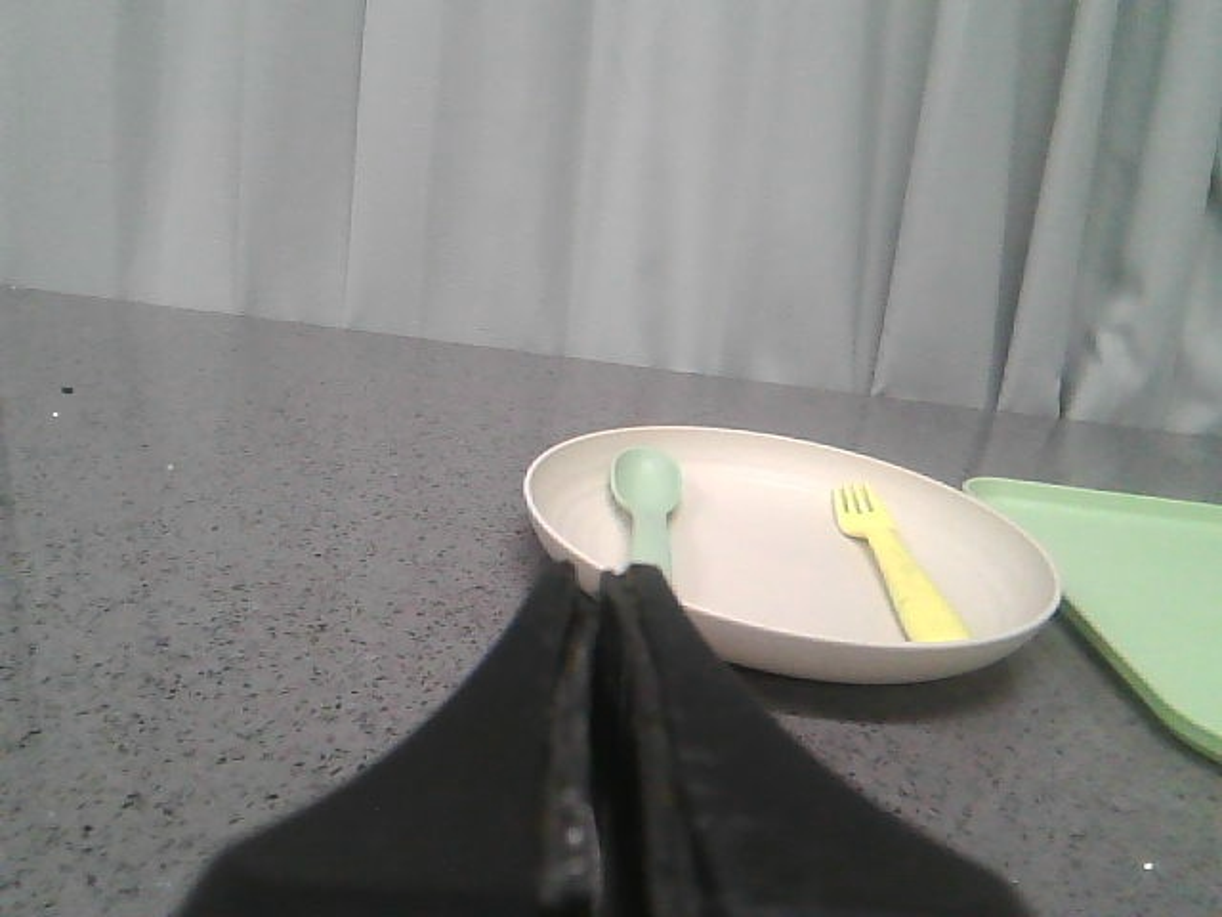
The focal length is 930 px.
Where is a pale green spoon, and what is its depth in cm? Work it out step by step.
Pixel: (644, 499)
Opposite edges: (619, 510), (676, 510)
Size in pixels = 676 - 619 = 57 px
Physical size ≈ 2.8 cm
Depth = focal length * physical size / size in pixels = 930 * 2.8 / 57 = 45.7 cm
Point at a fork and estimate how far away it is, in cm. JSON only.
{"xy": [896, 564], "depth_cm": 40.9}
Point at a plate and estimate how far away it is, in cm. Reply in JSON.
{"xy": [764, 639], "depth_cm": 30.6}
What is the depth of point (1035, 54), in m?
0.712
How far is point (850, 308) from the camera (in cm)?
76.8
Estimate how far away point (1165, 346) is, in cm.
77.6
